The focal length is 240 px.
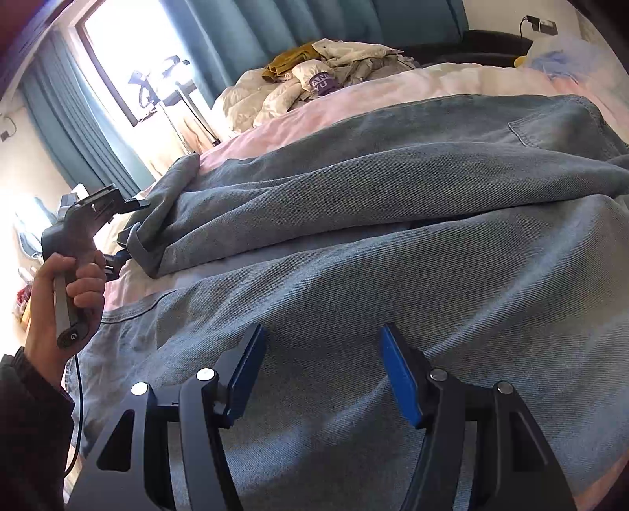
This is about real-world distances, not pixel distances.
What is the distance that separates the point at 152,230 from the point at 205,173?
0.15 metres

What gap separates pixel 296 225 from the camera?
0.18 metres

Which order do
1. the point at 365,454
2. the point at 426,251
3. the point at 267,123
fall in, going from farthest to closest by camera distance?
the point at 267,123 > the point at 426,251 > the point at 365,454

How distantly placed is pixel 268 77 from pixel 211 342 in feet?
3.77

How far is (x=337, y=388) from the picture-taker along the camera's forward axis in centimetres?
10.7

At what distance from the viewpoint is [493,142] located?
0.578ft

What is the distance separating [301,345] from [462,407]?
8.5 centimetres

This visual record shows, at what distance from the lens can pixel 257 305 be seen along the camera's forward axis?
145 millimetres

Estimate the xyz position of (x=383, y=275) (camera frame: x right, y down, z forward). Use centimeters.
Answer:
(3.3, 0.6, 11.9)

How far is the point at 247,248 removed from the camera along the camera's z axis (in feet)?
0.67

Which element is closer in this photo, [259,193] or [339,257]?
[339,257]

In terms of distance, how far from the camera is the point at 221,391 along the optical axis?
6.9 centimetres

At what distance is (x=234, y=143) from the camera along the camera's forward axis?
39.1 cm

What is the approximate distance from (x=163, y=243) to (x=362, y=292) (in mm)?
269

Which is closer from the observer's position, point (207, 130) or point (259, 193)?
point (259, 193)

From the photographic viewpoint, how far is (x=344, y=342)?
0.379ft

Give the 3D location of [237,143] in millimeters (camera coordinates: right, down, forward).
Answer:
(-150, -220, 383)

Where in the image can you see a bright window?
(130, 59)
